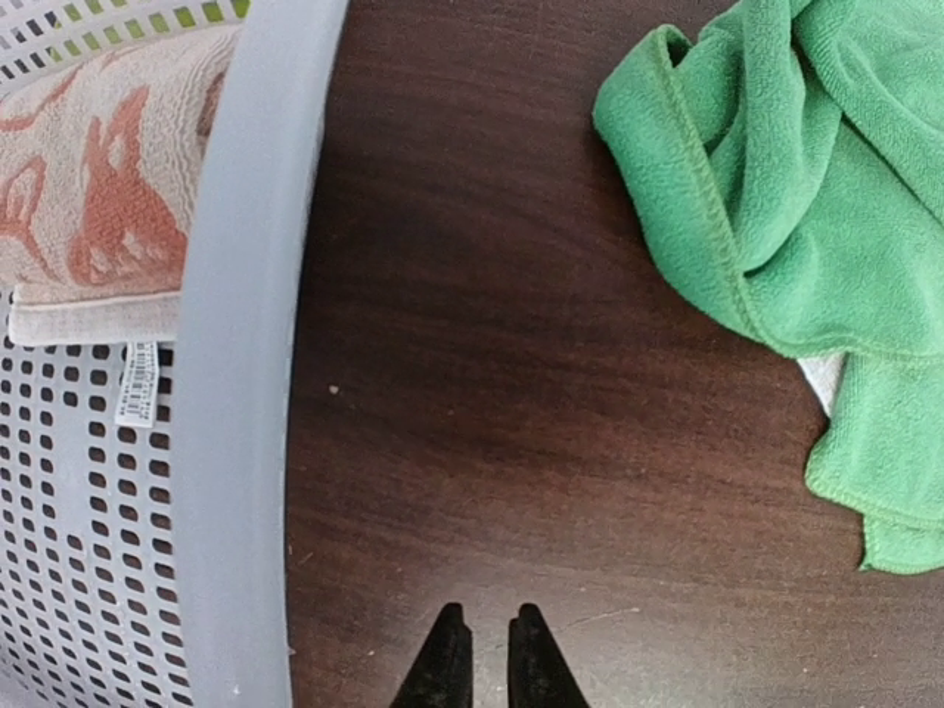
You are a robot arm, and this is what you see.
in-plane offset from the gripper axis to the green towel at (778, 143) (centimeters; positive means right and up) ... 8.3, 9.8
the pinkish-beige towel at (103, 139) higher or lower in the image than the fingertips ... higher
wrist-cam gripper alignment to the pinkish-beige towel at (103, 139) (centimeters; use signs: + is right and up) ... -9.7, 10.2
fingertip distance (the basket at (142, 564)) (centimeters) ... 13.6
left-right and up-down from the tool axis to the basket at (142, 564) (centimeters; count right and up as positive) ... -12.6, -3.7
